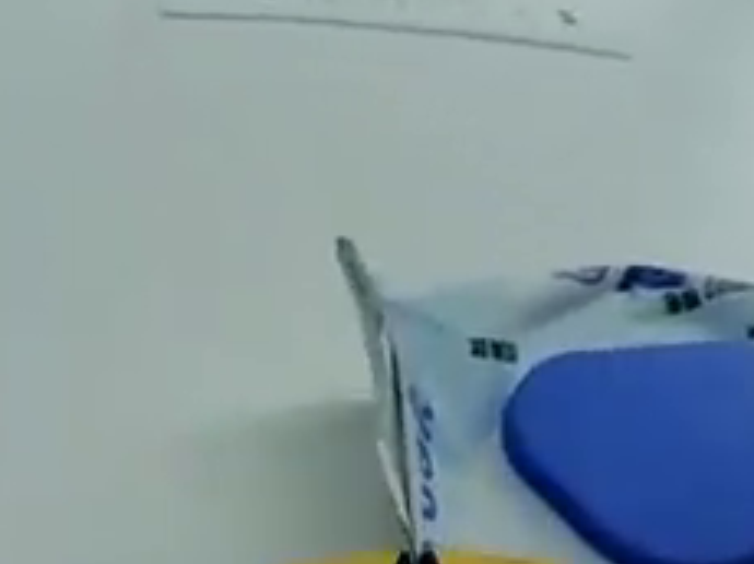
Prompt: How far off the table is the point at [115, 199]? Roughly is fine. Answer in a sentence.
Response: It's 0 cm up.

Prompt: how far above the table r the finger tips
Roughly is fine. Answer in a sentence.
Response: The tips are 7 cm up.

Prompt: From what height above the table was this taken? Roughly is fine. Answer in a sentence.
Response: It's 19 cm up.

